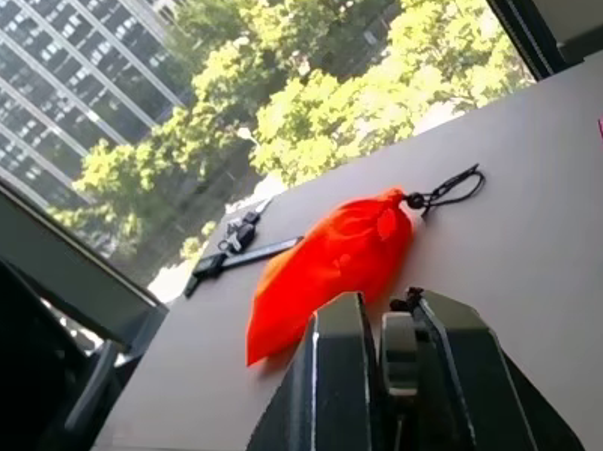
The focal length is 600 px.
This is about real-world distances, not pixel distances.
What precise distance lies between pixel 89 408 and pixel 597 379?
0.769 metres

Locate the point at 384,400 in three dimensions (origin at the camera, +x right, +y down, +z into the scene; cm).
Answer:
(1.0, 2.1, 6.8)

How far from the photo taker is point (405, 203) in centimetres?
56.7

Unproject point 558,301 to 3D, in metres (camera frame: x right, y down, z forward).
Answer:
(0.161, 0.048, 0.368)

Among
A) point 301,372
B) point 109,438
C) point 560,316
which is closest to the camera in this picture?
point 301,372

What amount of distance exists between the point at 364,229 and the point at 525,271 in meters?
0.145

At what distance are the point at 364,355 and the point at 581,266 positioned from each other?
1.133ft

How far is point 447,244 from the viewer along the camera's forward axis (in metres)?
0.491

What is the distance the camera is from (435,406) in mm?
68

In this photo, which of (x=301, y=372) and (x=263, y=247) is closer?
(x=301, y=372)

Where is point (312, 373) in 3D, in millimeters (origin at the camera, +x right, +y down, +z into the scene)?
(1, 18, 71)

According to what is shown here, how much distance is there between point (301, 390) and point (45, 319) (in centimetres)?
98.7

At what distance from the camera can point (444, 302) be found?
87mm

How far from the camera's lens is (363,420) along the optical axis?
6.3cm

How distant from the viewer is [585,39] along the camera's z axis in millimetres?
592

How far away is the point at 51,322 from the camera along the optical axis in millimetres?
963

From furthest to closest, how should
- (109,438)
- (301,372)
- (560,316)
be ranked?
1. (109,438)
2. (560,316)
3. (301,372)

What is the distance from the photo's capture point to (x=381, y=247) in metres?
0.505

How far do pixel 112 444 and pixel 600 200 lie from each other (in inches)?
22.85

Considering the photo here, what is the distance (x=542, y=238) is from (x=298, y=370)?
38.3 centimetres

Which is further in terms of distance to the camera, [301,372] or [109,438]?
[109,438]

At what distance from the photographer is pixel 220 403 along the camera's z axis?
1.878 ft
